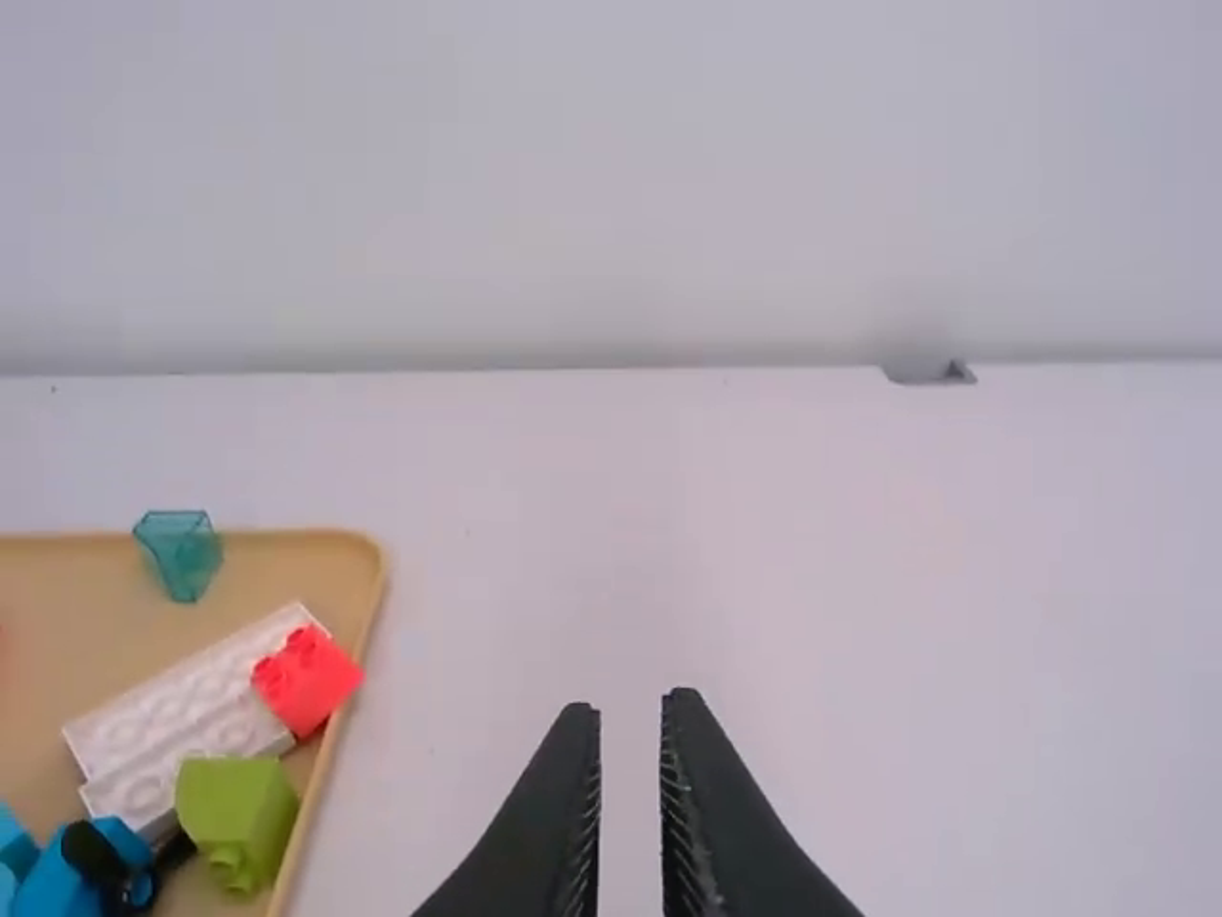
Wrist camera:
Question: how wide would u say the red block is
A rough figure will do.
Answer: 3 cm.

Question: Quick one: depth of the red block? A rough figure will do.
Answer: 29 cm.

